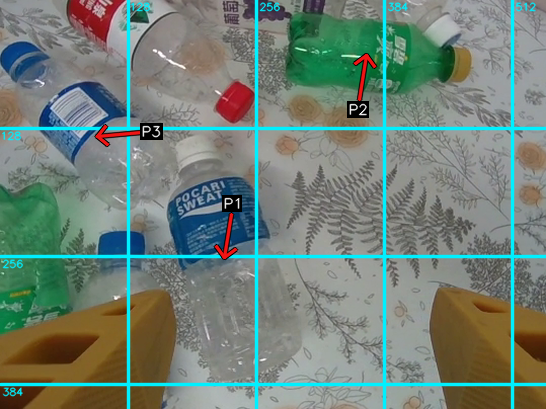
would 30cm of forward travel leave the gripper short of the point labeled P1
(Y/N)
N
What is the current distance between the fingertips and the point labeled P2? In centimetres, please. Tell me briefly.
26.1cm, roughly.
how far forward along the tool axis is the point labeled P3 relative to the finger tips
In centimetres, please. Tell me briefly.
Around 18.3cm forward.
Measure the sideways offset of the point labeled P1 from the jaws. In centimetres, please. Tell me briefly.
Estimate: 5.0cm left.
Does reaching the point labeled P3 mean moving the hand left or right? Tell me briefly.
From what I can see, left.
